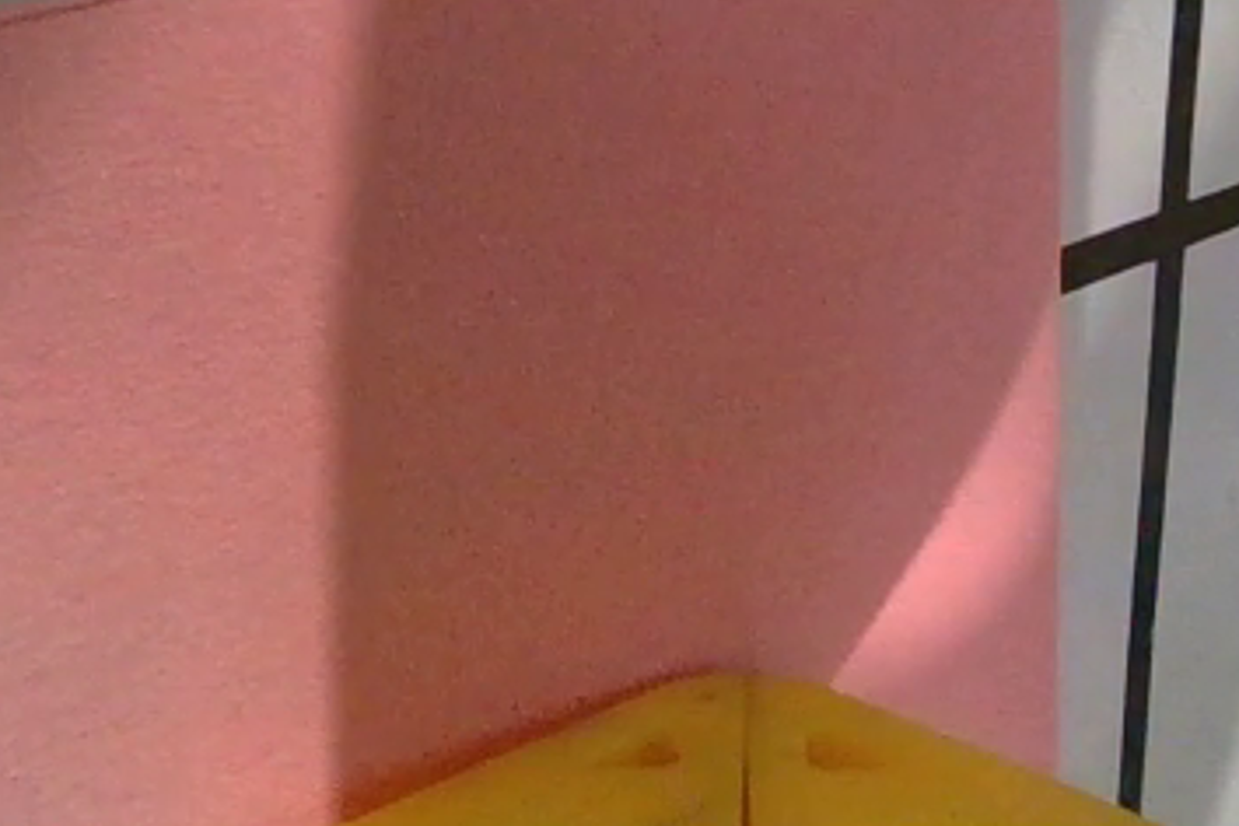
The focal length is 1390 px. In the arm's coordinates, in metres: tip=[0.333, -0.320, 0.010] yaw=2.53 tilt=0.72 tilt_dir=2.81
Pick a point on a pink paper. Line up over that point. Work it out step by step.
Pink paper: pixel (183, 407)
Spot straight below the gripper: (728, 744)
Offset right in the image: about -0.033 m
Offset up in the image: about 0.033 m
Image right, in the arm's axes = (cos(yaw), sin(yaw)) = (cos(2.53), sin(2.53)) = (-0.819, 0.574)
Image up, in the arm's axes = (-sin(yaw), cos(yaw)) = (-0.574, -0.819)
Move = offset right * image right + offset up * image up = -0.033 * (-0.819, 0.574) + 0.033 * (-0.574, -0.819) = (0.008, -0.046) m
Target = tip + move = (0.333, -0.320) + (0.008, -0.046) = (0.341, -0.366) m
Distance to move = sqrt(0.008^2 + (-0.046)^2) = 0.047 m
Lined up before moving (within 0.02 m)? 0.047 >= 0.02, so no
